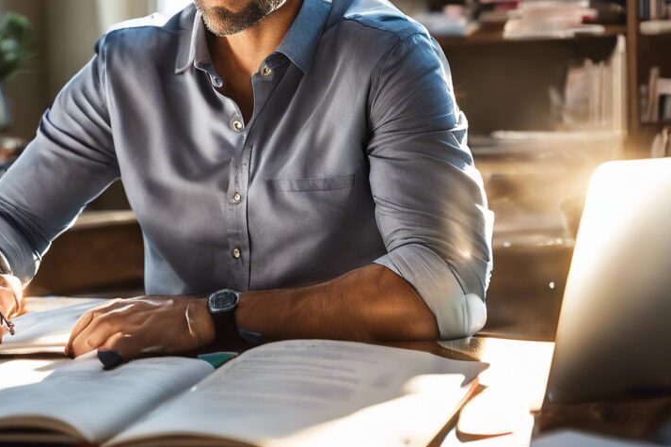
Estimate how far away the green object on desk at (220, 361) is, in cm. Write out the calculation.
Edges: (198, 359), (237, 354)
Real span ≈ 4.0 cm
Apparent span = √((237 − 198)² + (359 − 354)²) = 39 px
Focal length ≈ 1210 px
Depth = focal length × real span / apparent span = 1210 × 4.0 / 39 = 124.1 cm
